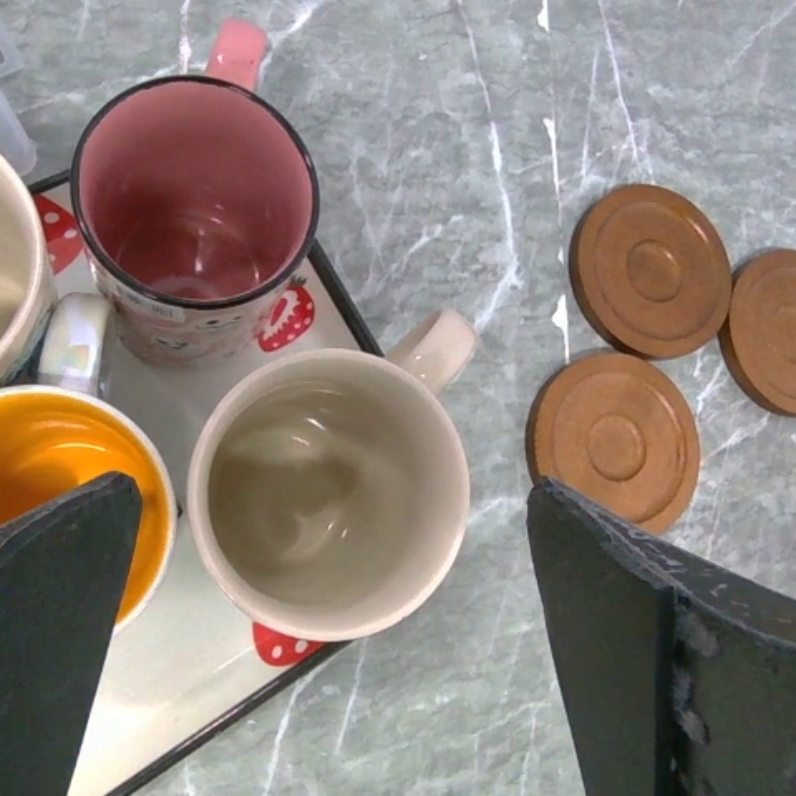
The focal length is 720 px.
The z-distance from the camera to the strawberry-print tray at <161, 670> is 33 cm.
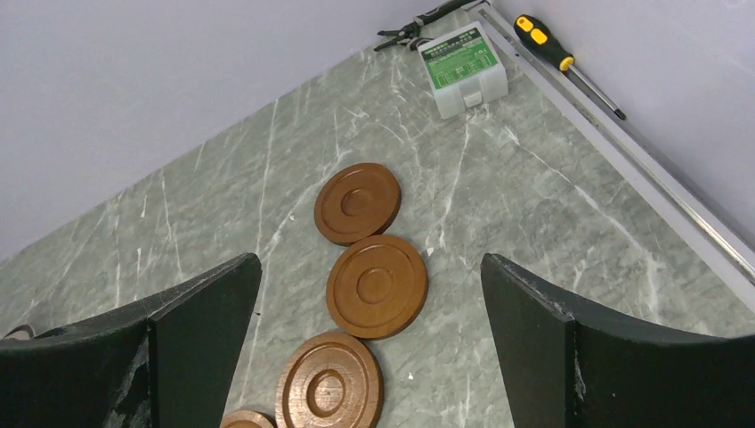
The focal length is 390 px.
The z-distance from the camera to the green label is 46 cm.
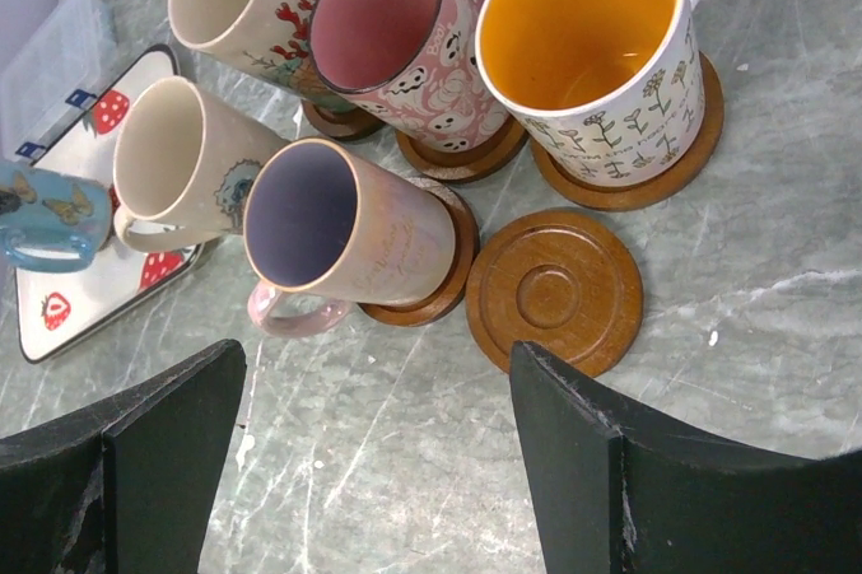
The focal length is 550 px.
The z-distance from the camera to the bare coaster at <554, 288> is 35 cm.
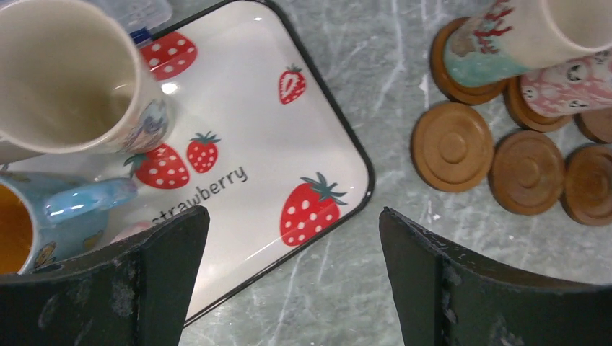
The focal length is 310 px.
The z-distance from the camera to the blue cup at <43, 223> is 20 cm.
